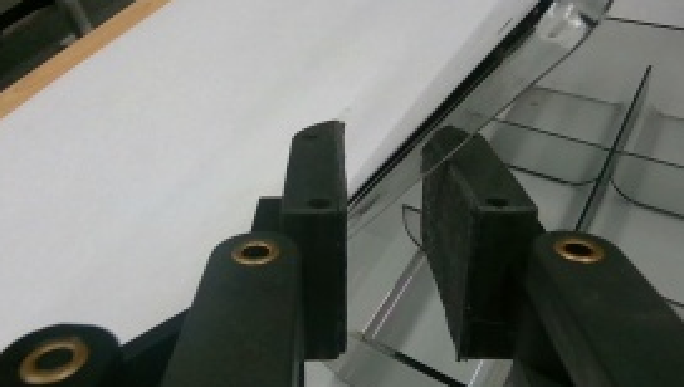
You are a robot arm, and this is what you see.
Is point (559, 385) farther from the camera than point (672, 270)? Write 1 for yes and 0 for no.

0

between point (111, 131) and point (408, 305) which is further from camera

point (111, 131)

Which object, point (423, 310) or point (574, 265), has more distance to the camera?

point (423, 310)

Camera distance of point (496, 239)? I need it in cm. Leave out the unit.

8.0

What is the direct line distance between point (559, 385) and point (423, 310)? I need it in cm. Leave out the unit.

12.9

